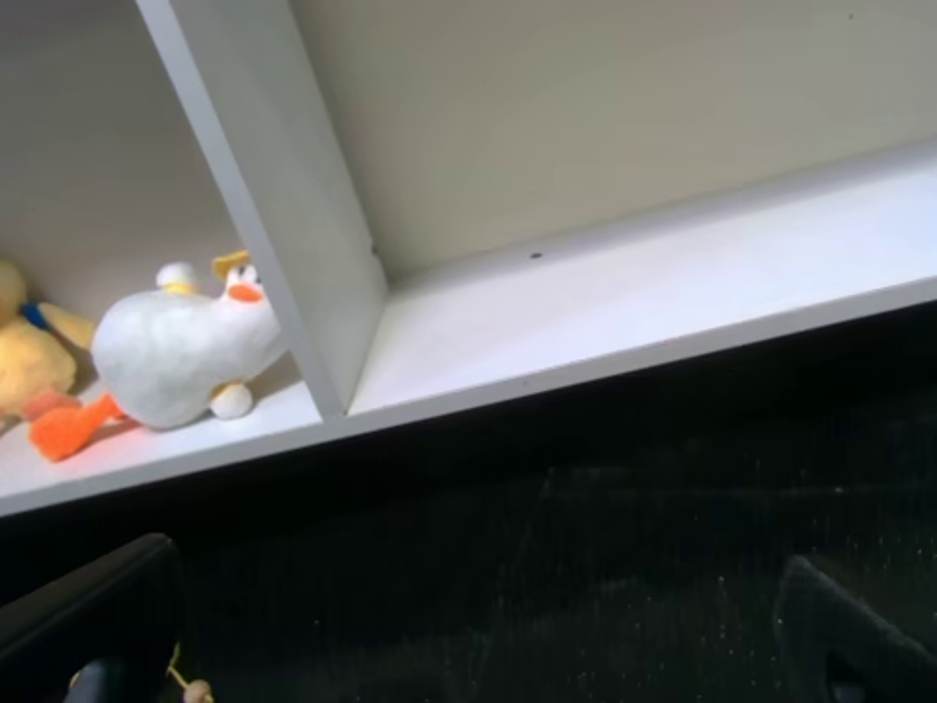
Does hugging the left side of the frame give less or more clearance from the yellow plush duck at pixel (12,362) than hugging the right side? Less
Judged from the camera's view, is the sentence 'the yellow plush duck is not on the gripper's right' true or false? True
